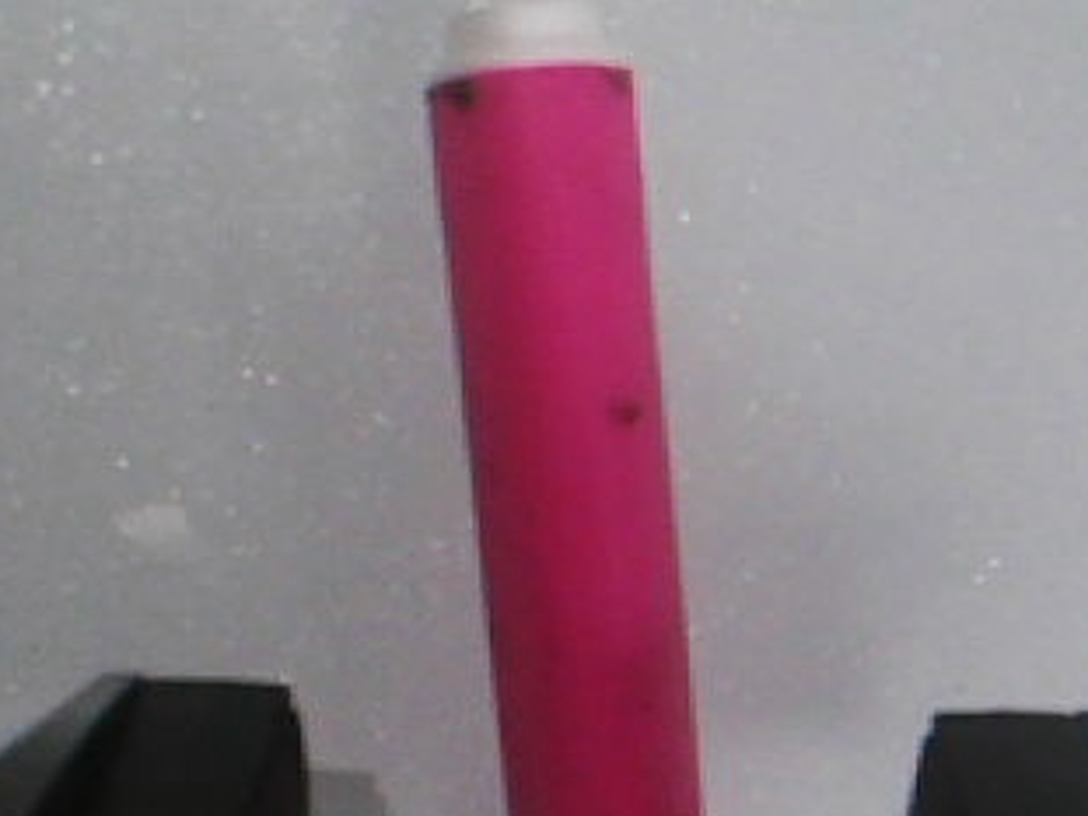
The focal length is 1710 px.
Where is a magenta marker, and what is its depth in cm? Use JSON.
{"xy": [537, 134], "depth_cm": 12.3}
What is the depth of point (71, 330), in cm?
13.6
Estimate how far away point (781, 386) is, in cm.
14.2
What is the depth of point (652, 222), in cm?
14.0
